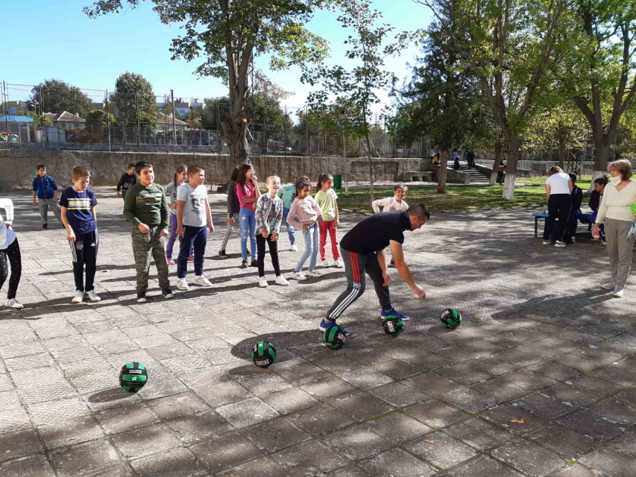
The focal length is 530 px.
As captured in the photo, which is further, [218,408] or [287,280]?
[287,280]

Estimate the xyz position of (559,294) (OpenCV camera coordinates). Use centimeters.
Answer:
(348, 81, 773)

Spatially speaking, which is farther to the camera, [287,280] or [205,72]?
[205,72]

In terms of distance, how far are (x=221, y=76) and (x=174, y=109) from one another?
6.38 m

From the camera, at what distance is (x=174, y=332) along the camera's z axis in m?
5.91

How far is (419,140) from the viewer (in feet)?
103

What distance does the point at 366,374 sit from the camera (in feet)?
15.7

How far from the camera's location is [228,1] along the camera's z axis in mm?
19400

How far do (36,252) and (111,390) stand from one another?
765 cm

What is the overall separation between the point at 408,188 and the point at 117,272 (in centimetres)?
2400

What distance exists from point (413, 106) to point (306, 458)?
88.8ft

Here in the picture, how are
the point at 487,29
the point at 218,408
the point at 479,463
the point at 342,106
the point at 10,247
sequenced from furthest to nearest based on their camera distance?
1. the point at 487,29
2. the point at 342,106
3. the point at 10,247
4. the point at 218,408
5. the point at 479,463

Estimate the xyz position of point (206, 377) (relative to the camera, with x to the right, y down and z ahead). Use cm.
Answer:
(-98, 123, 470)

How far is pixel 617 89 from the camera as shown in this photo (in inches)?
945

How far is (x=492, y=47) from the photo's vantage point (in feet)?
77.2

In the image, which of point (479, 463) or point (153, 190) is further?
point (153, 190)

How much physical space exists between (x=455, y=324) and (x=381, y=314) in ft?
2.76

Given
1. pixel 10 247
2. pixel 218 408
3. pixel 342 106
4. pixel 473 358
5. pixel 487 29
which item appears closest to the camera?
pixel 218 408

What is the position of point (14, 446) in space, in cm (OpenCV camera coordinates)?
(-201, 138, 351)

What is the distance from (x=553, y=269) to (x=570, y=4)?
16950 millimetres

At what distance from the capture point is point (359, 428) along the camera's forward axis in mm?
3799

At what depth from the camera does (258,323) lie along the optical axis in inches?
248

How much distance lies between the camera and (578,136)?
42720mm
